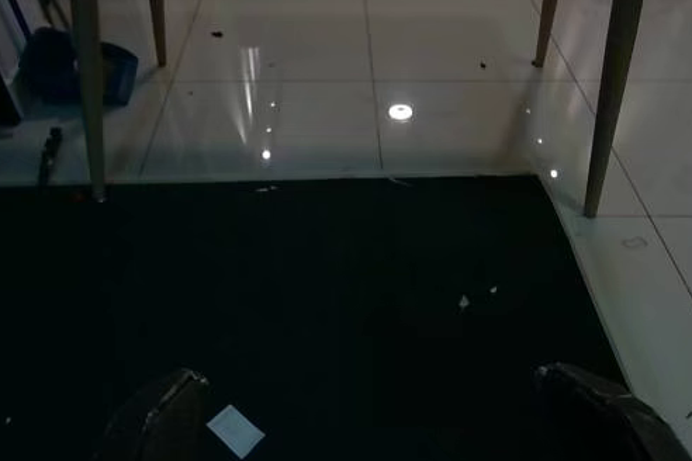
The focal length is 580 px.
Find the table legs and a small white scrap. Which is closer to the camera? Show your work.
Table legs: at (616, 92), depth ≈ 100.9 cm
Small white scrap: at (236, 430), depth ≈ 87.9 cm
Comparison: 87.9 < 100.9
Closer to the camera: small white scrap
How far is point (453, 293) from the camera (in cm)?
104.9
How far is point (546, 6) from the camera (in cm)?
141.1
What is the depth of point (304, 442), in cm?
86.7
